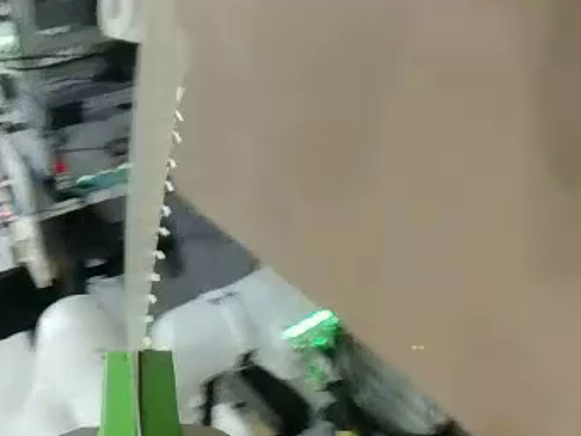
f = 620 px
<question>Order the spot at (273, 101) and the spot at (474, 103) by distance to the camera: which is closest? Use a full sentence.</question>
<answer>Comparing the spot at (273, 101) with the spot at (474, 103), the nearer to the camera is the spot at (474, 103).</answer>
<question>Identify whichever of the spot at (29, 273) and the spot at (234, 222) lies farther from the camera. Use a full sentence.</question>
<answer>Looking at the spot at (29, 273) and the spot at (234, 222), the one further back is the spot at (29, 273).</answer>
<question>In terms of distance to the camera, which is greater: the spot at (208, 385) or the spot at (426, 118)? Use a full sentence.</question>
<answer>Comparing the spot at (208, 385) with the spot at (426, 118), the object at greater depth is the spot at (208, 385).</answer>
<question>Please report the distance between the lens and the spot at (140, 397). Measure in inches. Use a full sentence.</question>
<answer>The depth of the spot at (140, 397) is 4.8 in.</answer>
